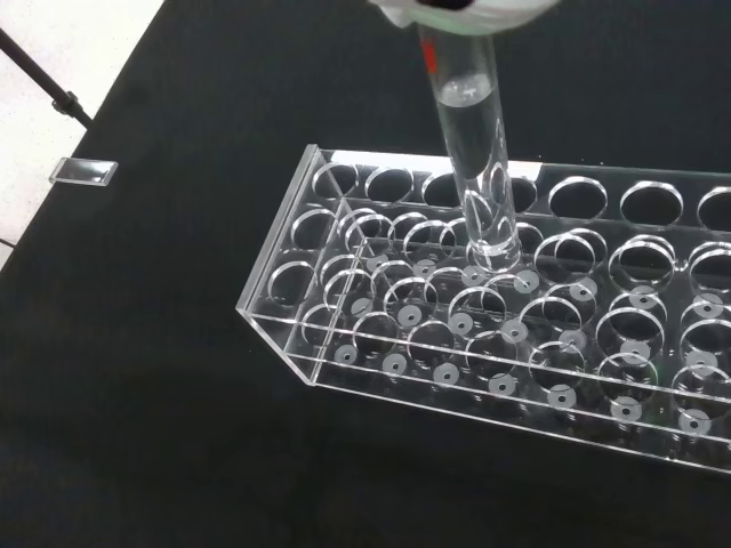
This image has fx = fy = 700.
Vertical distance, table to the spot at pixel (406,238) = 0.016 m
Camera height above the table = 0.275 m
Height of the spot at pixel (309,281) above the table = 0.044 m
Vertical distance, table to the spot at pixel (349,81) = 0.000 m
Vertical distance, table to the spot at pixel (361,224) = 0.020 m
